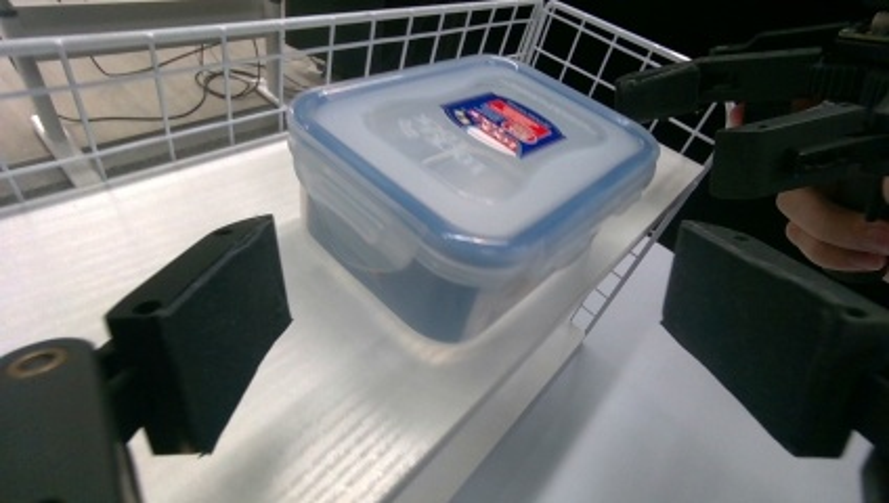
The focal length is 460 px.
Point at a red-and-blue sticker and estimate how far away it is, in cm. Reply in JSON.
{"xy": [497, 120], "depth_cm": 16.6}
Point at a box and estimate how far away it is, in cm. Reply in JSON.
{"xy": [468, 166], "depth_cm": 14.0}
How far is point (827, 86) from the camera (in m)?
0.194
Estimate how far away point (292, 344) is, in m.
0.139
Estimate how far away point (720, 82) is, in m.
0.214
